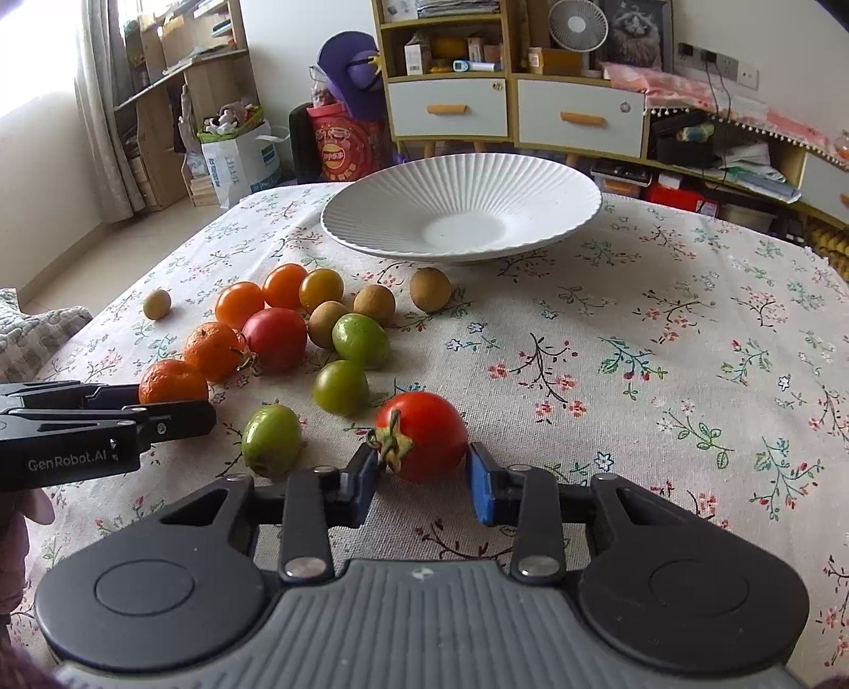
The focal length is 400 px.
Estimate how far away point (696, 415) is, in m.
0.161
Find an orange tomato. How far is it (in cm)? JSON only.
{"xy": [284, 281], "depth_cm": 24.9}
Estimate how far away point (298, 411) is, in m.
0.194
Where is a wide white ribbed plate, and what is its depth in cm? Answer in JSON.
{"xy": [470, 206], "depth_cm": 32.0}
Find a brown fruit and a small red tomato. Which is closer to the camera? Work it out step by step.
Brown fruit: pixel (375, 302), depth: about 22.3 cm
Small red tomato: pixel (419, 434), depth: about 12.8 cm
Compare the depths: 12.8 < 22.3
Closer: small red tomato
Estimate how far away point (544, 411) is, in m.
0.177
